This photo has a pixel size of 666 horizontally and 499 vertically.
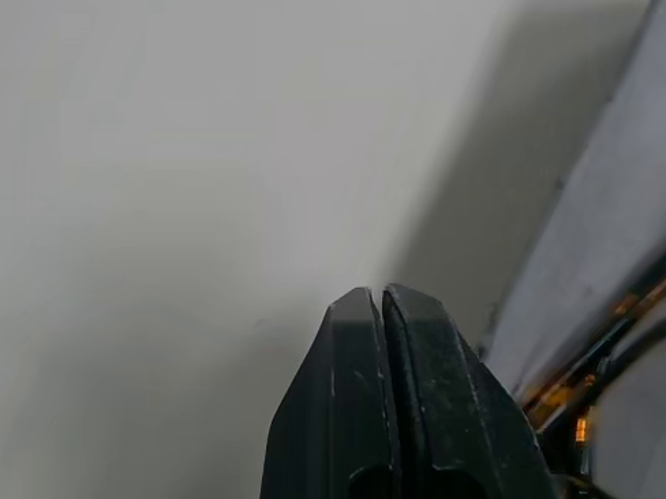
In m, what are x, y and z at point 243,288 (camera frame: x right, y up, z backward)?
(-0.025, -0.011, -0.153)

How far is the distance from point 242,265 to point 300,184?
0.095ft

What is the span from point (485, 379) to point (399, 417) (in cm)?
1.2

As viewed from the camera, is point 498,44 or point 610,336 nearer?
point 610,336

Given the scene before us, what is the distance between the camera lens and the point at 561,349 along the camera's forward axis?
0.391 ft

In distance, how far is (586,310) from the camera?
4.73 inches

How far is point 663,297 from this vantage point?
0.12 metres

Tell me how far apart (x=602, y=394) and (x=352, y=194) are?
3.13 inches

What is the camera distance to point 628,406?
0.12 metres

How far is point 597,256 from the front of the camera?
12.2cm

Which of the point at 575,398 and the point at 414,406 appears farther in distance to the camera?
the point at 575,398

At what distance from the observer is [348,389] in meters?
0.07

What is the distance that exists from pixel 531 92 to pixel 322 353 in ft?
0.35

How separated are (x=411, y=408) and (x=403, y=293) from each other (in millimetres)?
25

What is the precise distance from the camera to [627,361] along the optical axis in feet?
0.39

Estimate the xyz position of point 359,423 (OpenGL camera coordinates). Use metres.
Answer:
(0.003, -0.021, -0.064)

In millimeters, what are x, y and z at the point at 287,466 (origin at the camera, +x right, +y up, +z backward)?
(-5, -25, -62)

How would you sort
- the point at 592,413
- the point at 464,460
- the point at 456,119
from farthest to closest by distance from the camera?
the point at 456,119 → the point at 592,413 → the point at 464,460

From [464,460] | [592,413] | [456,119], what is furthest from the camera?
[456,119]

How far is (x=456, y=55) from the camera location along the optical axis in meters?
0.15

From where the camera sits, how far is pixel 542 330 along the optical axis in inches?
4.68

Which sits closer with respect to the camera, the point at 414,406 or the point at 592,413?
the point at 414,406

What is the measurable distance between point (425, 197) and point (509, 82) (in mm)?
40
